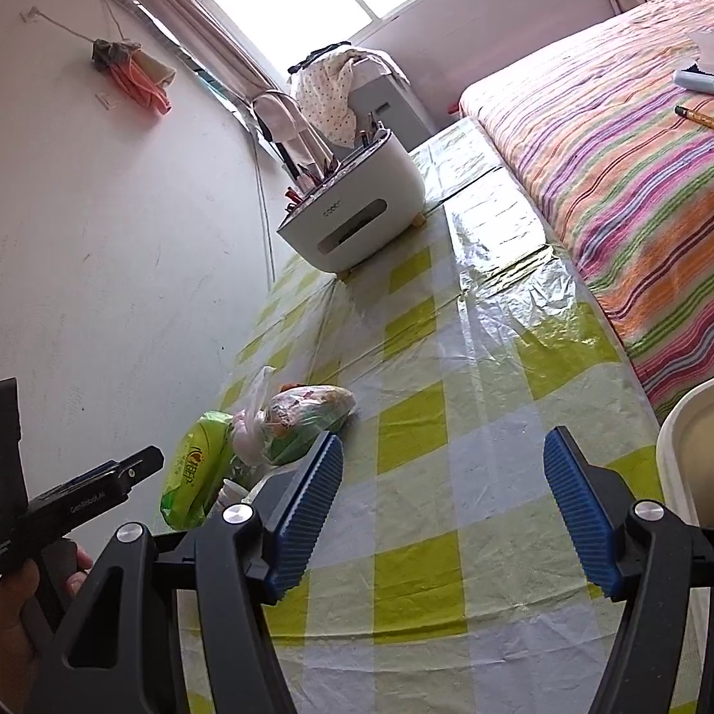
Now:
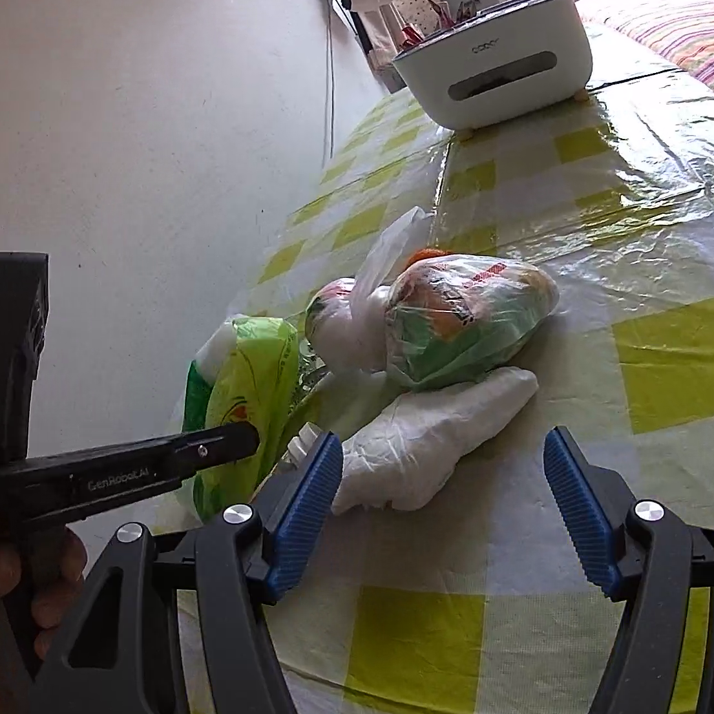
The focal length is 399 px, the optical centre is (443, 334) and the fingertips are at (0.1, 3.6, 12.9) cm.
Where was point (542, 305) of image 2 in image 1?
[338, 409]
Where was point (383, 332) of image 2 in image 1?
[263, 438]
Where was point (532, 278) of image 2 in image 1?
[329, 395]
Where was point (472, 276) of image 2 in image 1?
[294, 402]
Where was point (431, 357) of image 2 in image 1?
[275, 448]
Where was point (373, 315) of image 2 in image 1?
[256, 429]
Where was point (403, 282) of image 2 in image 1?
[267, 409]
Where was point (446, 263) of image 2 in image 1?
[284, 395]
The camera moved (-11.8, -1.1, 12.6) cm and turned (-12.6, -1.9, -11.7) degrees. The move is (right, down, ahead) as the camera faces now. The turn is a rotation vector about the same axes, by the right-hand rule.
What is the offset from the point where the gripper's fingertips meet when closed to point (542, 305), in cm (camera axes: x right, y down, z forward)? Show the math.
In image 1: (338, 409)
Lens distortion: small
Corrected for the turn = (338, 409) rotated by (12.6, 1.9, 11.7) degrees = (349, 300)
Disparity in x = 349 - 542 = -193 px
Pixels from centre = 349 - 443 = -94 px
Depth = (focal length * move right - pixels from centre * move ahead) / disparity = (399 * (-11.8) - (-94) * 12.6) / (-193) = (-4708.2 - (-1184.4)) / (-193) = -3523.8 / (-193) = 18.3 cm
Right of the camera ≈ 4.7 cm
Down from the camera ≈ -1.4 cm
From the fingertips = (right, down, depth) - fingertips = (4.7, -1.4, 18.3) - (0.1, 3.6, 12.9) = (4.6, -5.0, 5.4) cm
If I closed now, would that point be between the fingertips? no
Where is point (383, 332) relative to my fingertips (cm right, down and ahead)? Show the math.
In image 1: (263, 438)
Lens distortion: too large to triangulate
Depth by eye ≈ 18.5 cm
Right of the camera = (x - centre x) * depth / focal length = (383 - 443) * 18.5 / 399 = -2.8 cm
Down from the camera = (y - centre y) * depth / focal length = (332 - 334) * 18.5 / 399 = -0.1 cm
From the fingertips = (right, down, depth) - fingertips = (-2.8, -0.1, 18.5) - (0.1, 3.6, 12.9) = (-2.9, -3.7, 5.6) cm
If I closed now, would that point be between the fingertips? no
